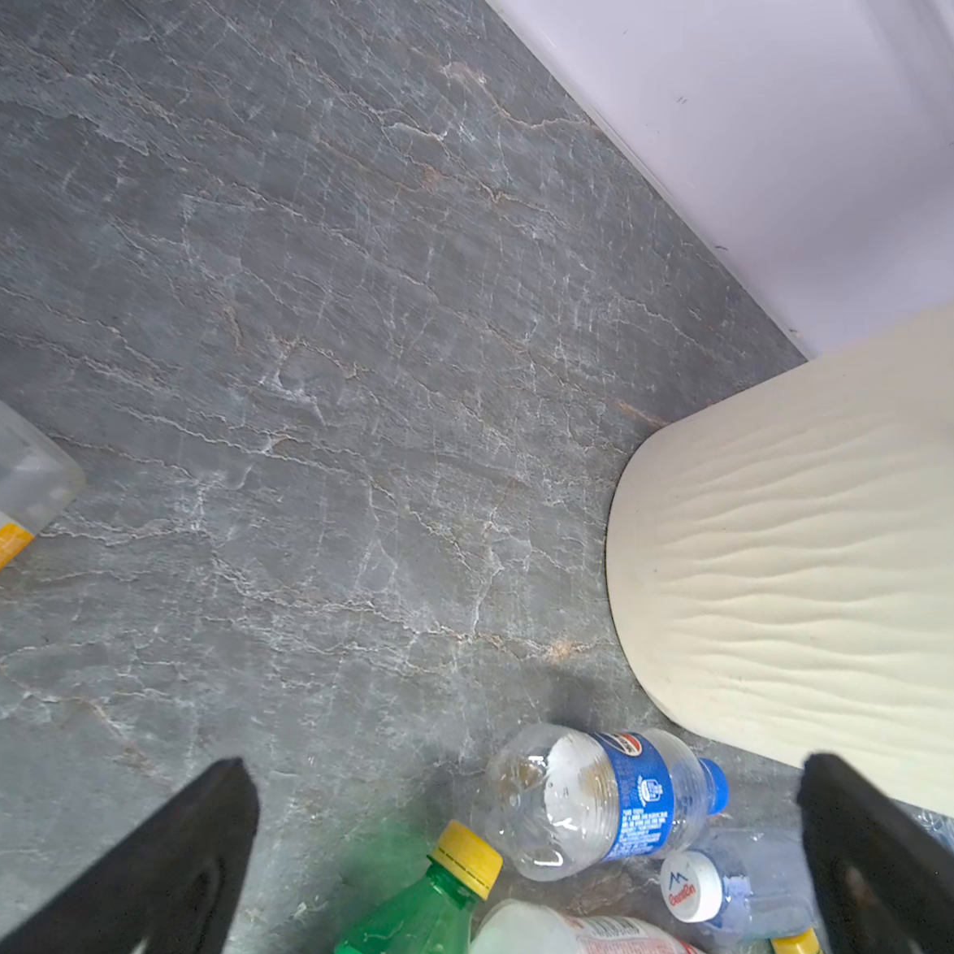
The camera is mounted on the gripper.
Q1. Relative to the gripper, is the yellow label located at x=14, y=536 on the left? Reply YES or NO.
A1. YES

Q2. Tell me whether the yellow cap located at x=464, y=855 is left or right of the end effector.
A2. Left

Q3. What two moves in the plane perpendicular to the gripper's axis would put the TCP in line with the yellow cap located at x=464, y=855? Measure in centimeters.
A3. Left: 2.0 cm and down: 15.9 cm

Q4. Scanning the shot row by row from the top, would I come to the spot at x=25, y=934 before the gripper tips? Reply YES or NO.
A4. NO

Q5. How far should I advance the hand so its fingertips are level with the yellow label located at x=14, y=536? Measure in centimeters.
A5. 9.5 cm

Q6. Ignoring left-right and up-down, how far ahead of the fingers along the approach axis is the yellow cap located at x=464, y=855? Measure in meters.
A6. 0.086 m

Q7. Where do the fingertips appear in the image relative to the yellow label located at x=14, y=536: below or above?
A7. Below

